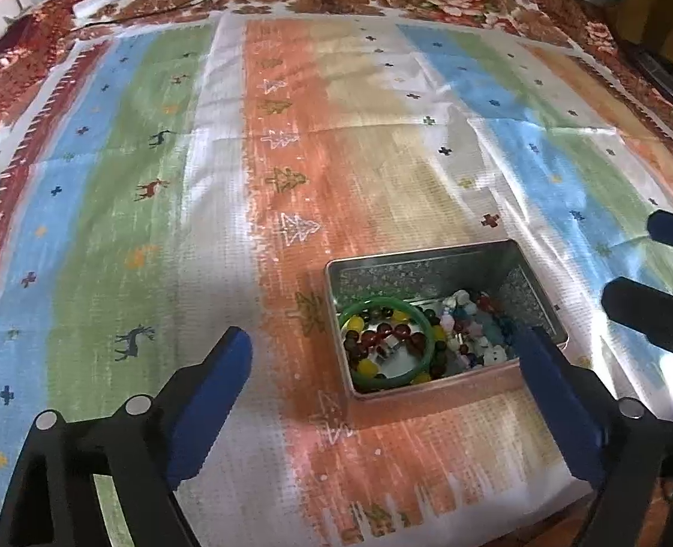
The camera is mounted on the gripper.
Which is the more distant of the spot at pixel (542, 520) and the spot at pixel (176, 286)? The spot at pixel (176, 286), it's more distant.
Along the viewing direction, how far away is the spot at pixel (297, 183)? That's 360 mm.
I wonder if the spot at pixel (84, 378) is further away from the camera than the spot at pixel (440, 69). no
Say the depth of the spot at pixel (342, 83). I'd estimate 476 mm.
Give an estimate of the distance between the spot at pixel (297, 183) and the spot at pixel (230, 59). It comes to 316 mm.
